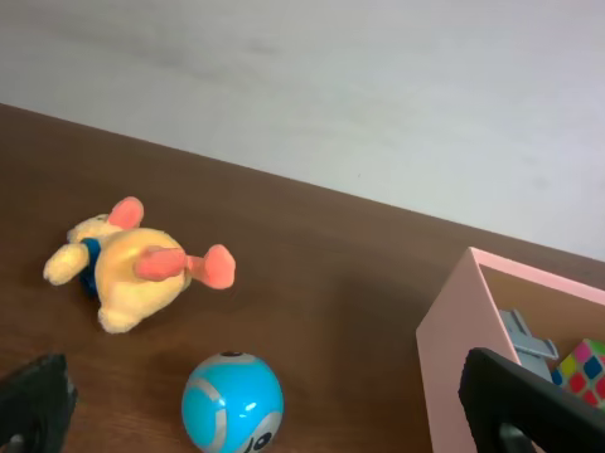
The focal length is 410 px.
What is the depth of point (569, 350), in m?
0.361
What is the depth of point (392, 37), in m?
0.520
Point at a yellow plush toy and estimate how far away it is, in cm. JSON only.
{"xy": [131, 263], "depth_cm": 27.7}
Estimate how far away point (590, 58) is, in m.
0.524
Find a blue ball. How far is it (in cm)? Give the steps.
Position in the image: (232, 394)
Edges: (182, 402), (282, 402)
Apparent size = 282 - 182 = 100 px
Actual size ≈ 5.6 cm
Distance = focal length × actual size / apparent size = 410 × 5.6 / 100 = 23.0 cm
